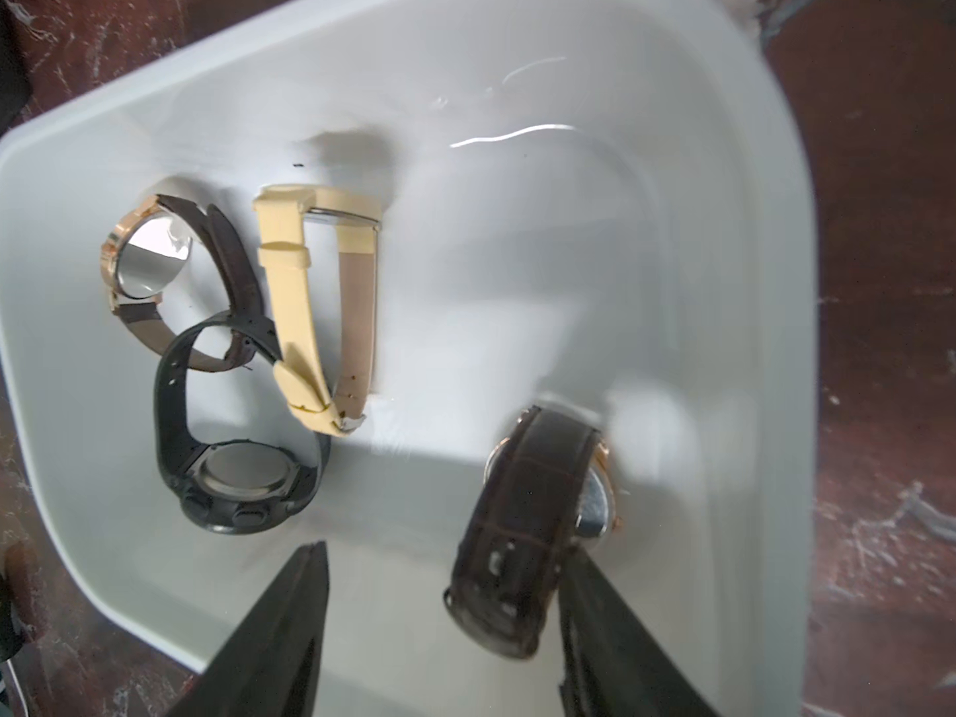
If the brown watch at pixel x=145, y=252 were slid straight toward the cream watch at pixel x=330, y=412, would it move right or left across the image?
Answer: Right.
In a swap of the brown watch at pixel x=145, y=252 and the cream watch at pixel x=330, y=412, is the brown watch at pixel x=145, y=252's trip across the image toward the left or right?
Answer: Right.
